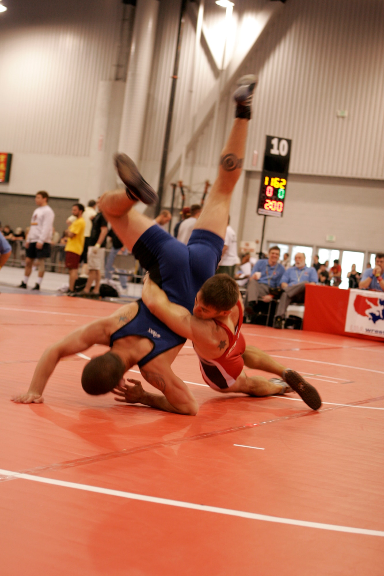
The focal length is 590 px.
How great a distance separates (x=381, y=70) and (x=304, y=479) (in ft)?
52.2

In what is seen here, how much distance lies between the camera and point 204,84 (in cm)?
1775

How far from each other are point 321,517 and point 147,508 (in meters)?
0.51

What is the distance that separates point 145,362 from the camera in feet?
9.23

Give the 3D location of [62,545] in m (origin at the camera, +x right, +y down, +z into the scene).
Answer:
(-0.30, 0.59, 1.36)

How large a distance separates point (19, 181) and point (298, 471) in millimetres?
20653

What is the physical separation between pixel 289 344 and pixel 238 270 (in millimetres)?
7514

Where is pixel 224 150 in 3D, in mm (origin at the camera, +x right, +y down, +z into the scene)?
(199, -846, 3639)

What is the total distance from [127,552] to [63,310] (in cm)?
619

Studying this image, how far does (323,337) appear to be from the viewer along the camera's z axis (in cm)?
841

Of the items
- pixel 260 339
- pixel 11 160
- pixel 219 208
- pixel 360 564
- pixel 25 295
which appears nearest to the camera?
pixel 360 564

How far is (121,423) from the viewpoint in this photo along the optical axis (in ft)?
8.54

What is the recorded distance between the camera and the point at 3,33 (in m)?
21.0

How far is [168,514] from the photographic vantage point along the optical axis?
160cm

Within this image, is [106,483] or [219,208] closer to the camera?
[106,483]

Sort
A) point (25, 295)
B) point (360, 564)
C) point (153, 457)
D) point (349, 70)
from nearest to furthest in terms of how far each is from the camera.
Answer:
point (360, 564) → point (153, 457) → point (25, 295) → point (349, 70)

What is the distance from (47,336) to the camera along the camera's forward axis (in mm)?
4988

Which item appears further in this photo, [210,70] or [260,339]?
[210,70]

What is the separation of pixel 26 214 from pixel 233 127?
18.6 m

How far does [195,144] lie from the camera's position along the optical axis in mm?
17953

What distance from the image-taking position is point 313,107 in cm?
1666

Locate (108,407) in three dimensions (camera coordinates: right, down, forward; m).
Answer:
(-0.41, 0.59, 2.93)

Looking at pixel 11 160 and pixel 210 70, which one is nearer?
pixel 210 70
